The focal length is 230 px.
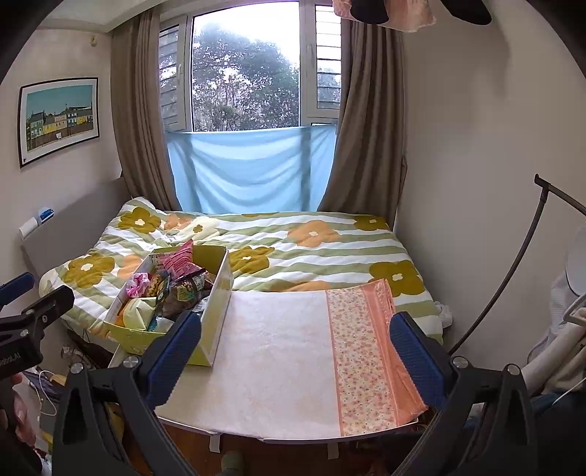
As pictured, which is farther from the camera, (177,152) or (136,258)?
(177,152)

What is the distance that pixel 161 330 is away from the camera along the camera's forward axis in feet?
1.232

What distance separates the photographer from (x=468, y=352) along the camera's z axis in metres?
0.639

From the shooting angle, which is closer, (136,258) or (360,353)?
(360,353)

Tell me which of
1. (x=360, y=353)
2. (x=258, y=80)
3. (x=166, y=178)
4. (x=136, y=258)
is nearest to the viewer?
(x=360, y=353)

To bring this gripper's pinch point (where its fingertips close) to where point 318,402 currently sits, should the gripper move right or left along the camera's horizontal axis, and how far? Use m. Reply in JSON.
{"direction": "right", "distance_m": 0.046}

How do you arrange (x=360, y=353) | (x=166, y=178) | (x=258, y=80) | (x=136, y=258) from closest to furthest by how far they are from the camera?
(x=360, y=353) < (x=136, y=258) < (x=258, y=80) < (x=166, y=178)

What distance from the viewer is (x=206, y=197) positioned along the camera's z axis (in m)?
1.665

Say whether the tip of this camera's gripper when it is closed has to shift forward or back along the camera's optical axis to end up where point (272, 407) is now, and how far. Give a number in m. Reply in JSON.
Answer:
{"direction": "forward", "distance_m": 0.210}

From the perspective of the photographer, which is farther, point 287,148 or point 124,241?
point 287,148

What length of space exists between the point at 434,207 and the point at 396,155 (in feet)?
1.679

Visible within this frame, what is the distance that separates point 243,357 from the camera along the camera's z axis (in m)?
0.437

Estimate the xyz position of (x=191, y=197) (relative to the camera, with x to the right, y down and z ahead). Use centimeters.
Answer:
(-82.5, -41.0, 165.8)

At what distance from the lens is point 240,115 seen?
53.32 inches

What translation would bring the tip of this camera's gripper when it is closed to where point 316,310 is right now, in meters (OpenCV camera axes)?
(0.059, 0.124, 0.428)

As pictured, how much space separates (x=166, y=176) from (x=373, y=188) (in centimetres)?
153.9

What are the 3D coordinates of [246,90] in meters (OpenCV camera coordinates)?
(-0.323, -1.095, 1.249)

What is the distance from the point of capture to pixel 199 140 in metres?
1.430

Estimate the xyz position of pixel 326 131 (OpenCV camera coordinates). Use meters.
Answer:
(0.240, -0.825, 1.430)

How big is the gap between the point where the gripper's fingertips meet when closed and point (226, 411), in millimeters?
359

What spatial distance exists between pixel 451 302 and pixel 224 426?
1.023m

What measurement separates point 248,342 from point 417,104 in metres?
1.414

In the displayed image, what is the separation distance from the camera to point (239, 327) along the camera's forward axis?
1.661 ft

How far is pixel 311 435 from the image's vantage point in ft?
0.942

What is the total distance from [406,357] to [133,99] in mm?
1833

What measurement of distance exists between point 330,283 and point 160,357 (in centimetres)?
86.0

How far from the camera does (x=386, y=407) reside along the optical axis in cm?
32.1
